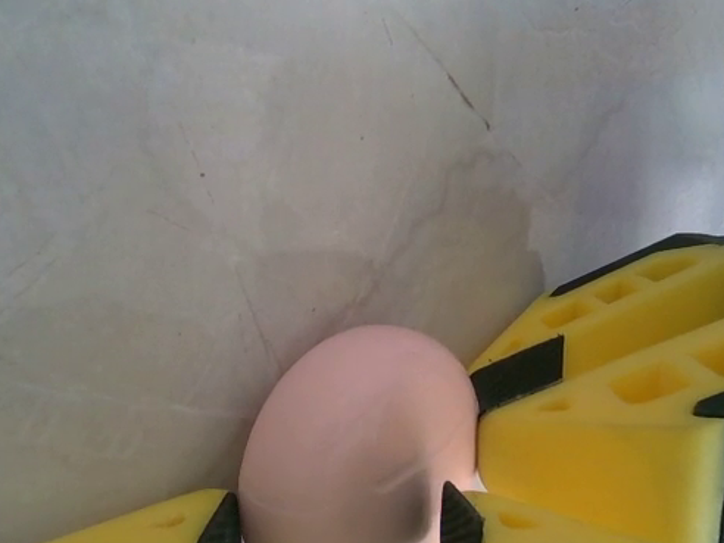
the surface at (696,514) vs the surface at (334,321), which is further away -> The surface at (334,321)
Which object lies further away from the lens, the round pink charging case seen at (353,462) or the surface at (702,261)? -> The surface at (702,261)
What's the camera depth reading for the surface at (439,439)? Round it. Write numbers in words. -> Nine centimetres
Could you check if the surface at (299,302) is closer to the camera than 4 centimetres? Return a boolean. -> False
Along the viewing direction, how far away is the surface at (403,465)? Round it. Write numbers in words. -> Nine centimetres
Report the depth value at the surface at (646,380). Round it. Write numbers in words. -> Ten centimetres
dist the surface at (299,302) to the surface at (646,380)? Round it. Write numbers in words. -> Six centimetres
Give me the direct distance from the surface at (702,261) to the round pink charging case seen at (353,462). Round it. Write numbers in words. -> Nine centimetres
